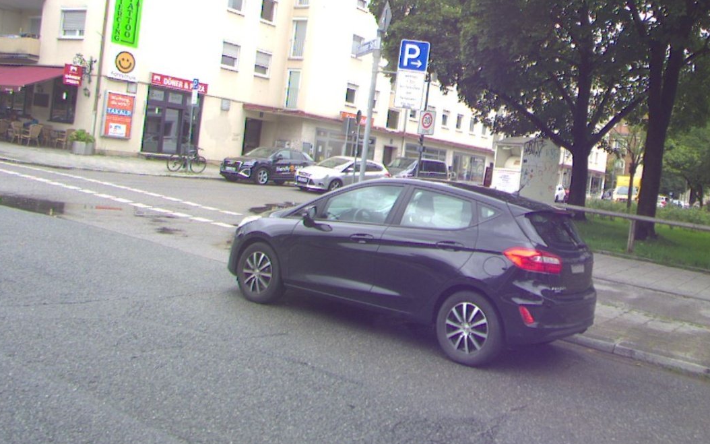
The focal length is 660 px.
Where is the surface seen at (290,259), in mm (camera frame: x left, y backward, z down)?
(602, -6768, 344)

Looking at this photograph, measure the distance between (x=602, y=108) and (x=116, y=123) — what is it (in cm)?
2024

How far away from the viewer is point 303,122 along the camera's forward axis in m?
36.1

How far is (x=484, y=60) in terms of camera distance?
1677 centimetres

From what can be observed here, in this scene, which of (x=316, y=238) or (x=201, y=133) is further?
(x=201, y=133)

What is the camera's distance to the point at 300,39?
121ft

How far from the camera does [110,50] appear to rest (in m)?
29.5

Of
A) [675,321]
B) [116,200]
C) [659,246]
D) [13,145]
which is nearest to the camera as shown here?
[675,321]

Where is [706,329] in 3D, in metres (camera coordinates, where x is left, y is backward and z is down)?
(-4.20, -7.49, 1.27)

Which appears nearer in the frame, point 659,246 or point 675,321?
point 675,321

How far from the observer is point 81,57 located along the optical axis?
3050cm

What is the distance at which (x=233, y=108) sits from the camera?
34763 mm

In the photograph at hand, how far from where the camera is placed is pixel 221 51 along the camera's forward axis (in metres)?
33.6

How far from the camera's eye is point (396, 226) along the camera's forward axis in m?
6.12

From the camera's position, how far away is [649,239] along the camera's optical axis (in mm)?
15615

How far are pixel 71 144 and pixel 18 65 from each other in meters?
5.55

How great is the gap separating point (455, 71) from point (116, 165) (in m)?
14.5

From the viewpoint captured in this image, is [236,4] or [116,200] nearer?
[116,200]

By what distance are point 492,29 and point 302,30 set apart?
2574 cm

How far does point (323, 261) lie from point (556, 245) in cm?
225

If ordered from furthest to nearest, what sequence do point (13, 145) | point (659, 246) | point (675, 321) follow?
point (13, 145), point (659, 246), point (675, 321)

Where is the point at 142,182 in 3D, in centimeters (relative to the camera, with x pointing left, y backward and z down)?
(601, -2056, -114)

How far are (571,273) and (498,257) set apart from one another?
29.4 inches
